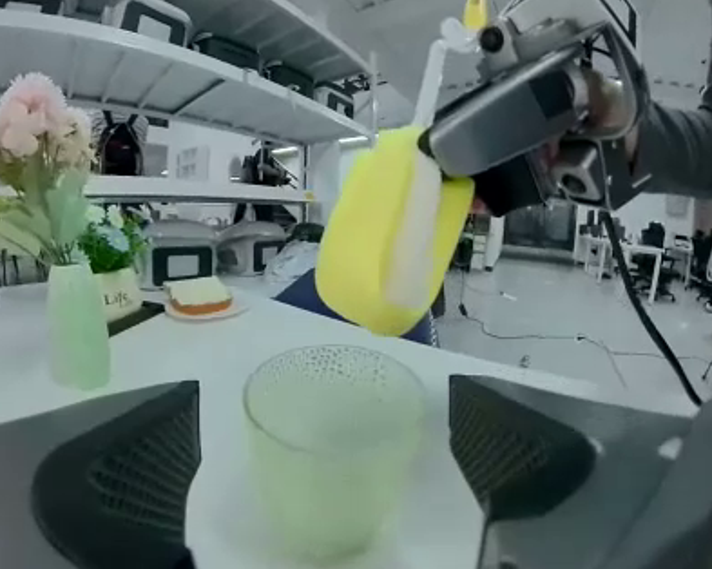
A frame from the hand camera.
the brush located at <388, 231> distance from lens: 10.0 cm
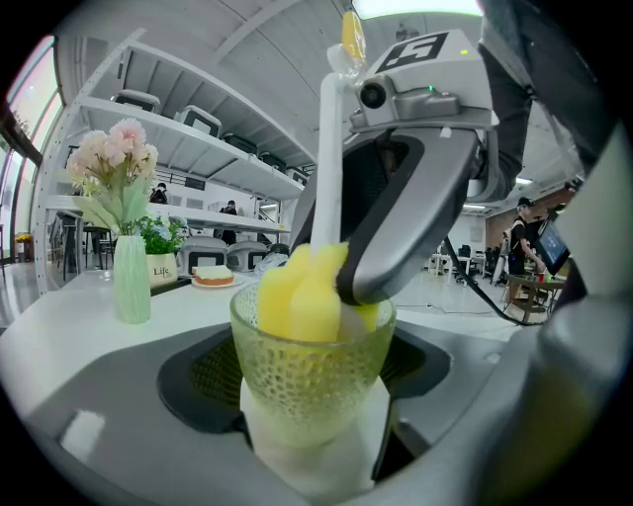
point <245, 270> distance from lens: 111.3 cm
